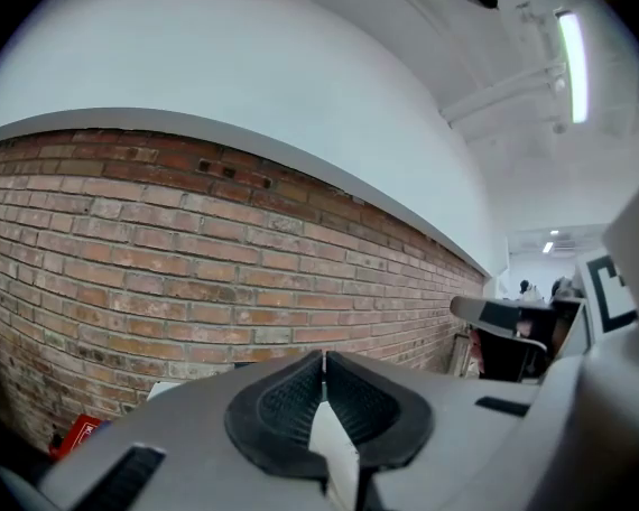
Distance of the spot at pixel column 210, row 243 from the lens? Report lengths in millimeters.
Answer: about 424 mm
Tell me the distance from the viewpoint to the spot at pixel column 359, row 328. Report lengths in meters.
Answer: about 0.650 m
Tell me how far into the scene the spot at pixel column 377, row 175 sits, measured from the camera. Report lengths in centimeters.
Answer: about 55.9 cm
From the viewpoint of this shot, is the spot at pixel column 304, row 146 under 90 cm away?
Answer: yes
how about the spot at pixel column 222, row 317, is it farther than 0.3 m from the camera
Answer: yes
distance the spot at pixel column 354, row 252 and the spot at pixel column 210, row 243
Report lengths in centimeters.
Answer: about 50.3 cm
